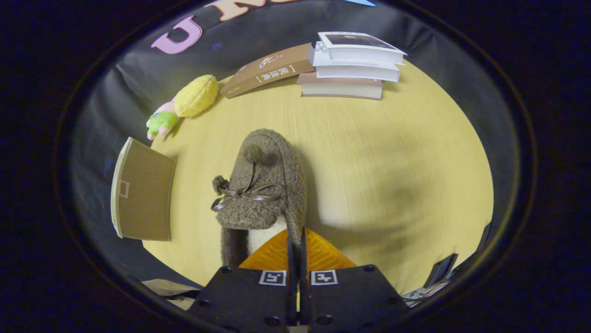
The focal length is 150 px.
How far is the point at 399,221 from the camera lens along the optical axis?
0.169 meters

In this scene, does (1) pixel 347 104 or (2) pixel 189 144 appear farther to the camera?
(2) pixel 189 144

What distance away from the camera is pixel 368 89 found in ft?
0.679

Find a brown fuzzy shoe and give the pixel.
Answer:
[266,185]

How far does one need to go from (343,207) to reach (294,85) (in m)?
0.304

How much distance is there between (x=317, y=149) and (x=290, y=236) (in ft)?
0.519

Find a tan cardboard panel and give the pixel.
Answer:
[143, 196]

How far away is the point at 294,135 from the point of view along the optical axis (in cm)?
25.2

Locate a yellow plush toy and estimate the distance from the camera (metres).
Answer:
[196, 95], 0.297 metres

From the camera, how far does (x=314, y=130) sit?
0.800 feet

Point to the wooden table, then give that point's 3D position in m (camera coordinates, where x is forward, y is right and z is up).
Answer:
(369, 162), at (0.205, 0.102, 0.017)

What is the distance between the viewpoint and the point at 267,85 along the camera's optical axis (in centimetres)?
32.3

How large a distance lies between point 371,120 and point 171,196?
51.6 cm

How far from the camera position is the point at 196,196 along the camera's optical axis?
10.91 inches

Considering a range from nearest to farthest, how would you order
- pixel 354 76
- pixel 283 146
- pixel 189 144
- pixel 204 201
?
pixel 283 146 < pixel 354 76 < pixel 204 201 < pixel 189 144

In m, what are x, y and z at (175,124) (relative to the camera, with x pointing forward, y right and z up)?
(0.391, -0.459, 0.204)

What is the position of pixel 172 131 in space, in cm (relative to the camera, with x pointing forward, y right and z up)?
(41.3, -49.2, 18.4)

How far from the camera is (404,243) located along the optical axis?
0.155m

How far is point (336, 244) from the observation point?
184 mm

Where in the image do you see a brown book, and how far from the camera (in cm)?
[268,69], 25.4 cm

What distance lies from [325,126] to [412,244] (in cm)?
25.8
